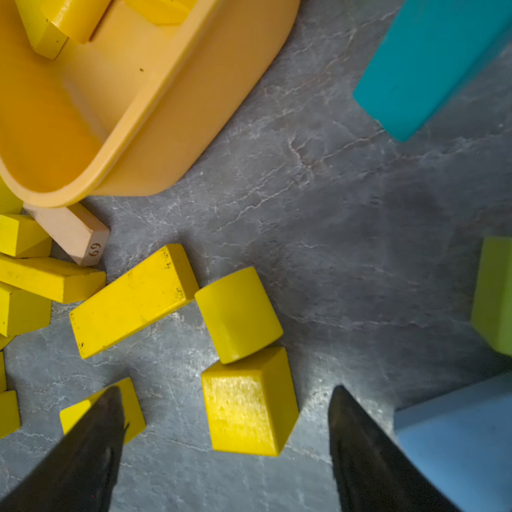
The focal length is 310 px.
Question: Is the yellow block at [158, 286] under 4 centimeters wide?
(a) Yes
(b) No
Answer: (a) Yes

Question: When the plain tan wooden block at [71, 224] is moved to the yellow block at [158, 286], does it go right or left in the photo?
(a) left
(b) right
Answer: (b) right

